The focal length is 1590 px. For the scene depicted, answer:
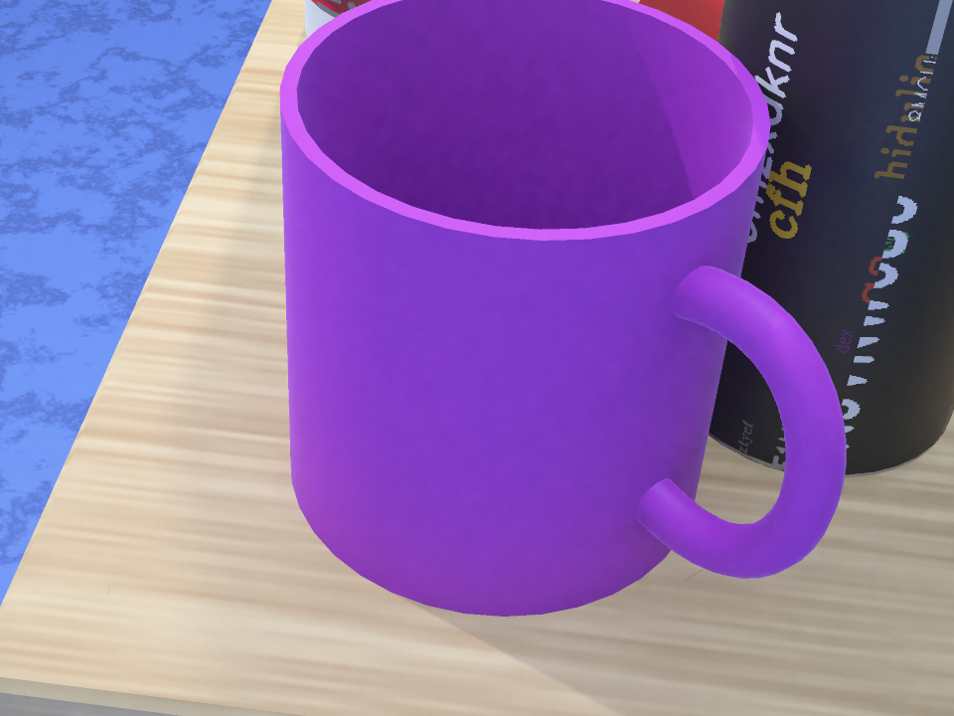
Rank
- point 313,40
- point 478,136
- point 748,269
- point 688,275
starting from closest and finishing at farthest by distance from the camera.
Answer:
point 688,275 → point 313,40 → point 748,269 → point 478,136

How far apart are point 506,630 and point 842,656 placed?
6.5 cm

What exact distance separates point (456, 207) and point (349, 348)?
77 mm

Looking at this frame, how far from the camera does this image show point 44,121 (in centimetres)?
208.1

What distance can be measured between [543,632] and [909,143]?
0.115 m

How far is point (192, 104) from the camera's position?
2132 mm

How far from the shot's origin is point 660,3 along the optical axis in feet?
1.573

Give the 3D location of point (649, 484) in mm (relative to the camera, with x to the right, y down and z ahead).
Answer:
(33, 24, 301)

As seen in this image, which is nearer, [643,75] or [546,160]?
[643,75]

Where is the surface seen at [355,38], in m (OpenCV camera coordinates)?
(-0.024, -0.062, 0.307)

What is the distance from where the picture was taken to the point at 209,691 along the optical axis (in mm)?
293

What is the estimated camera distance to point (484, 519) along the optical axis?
0.964 ft

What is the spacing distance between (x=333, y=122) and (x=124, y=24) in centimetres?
207.8

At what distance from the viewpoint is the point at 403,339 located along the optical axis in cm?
27.2

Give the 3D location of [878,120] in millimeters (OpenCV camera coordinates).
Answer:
(72, -42, 284)

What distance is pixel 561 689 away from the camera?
0.979 ft

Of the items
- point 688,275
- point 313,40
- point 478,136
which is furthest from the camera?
point 478,136

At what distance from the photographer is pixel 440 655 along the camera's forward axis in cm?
30.3

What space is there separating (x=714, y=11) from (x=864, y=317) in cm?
19.7

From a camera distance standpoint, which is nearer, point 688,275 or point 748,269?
point 688,275

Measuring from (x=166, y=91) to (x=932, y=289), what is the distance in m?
1.945

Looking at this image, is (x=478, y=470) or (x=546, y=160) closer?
(x=478, y=470)

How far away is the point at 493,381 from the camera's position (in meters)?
0.272
